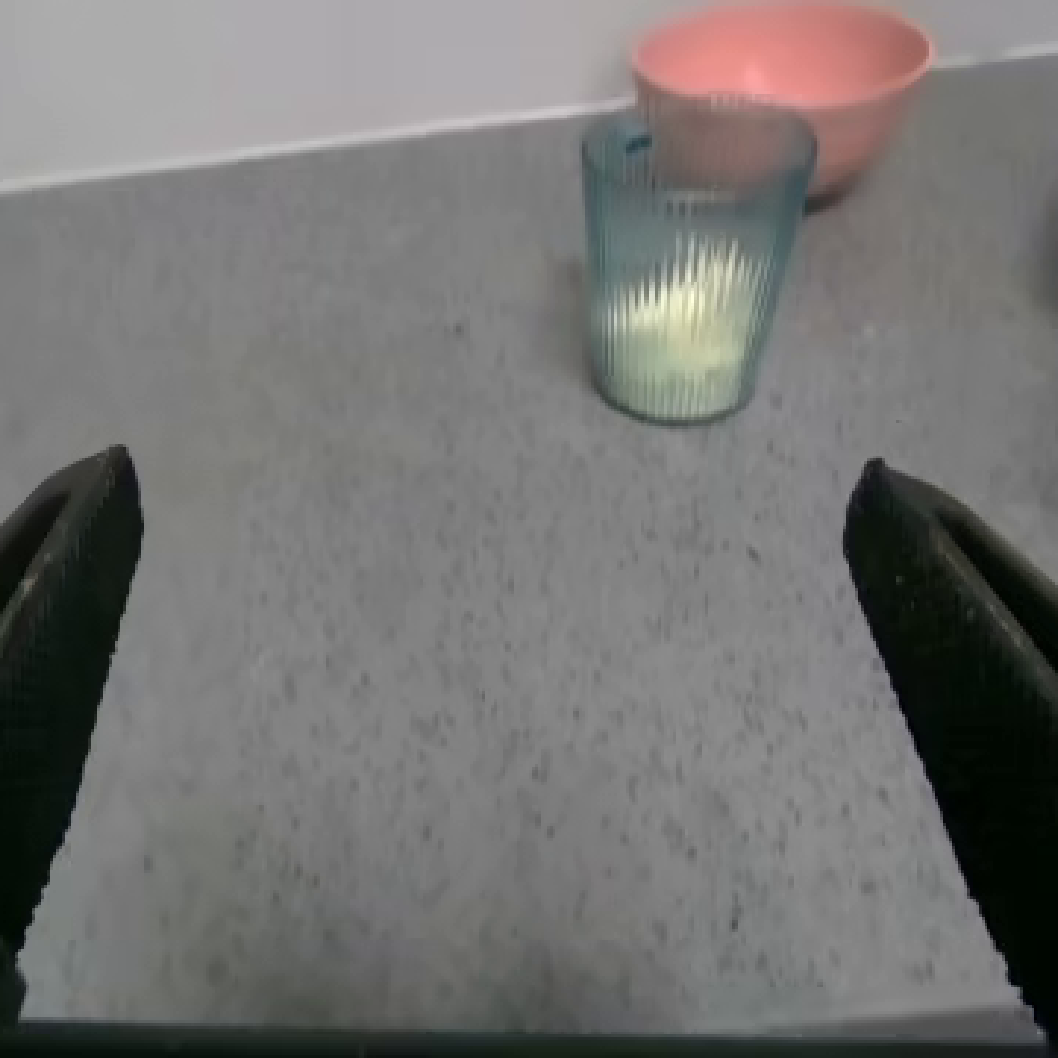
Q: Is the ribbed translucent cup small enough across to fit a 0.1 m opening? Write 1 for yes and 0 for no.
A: 1
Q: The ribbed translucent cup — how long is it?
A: 0.128 m
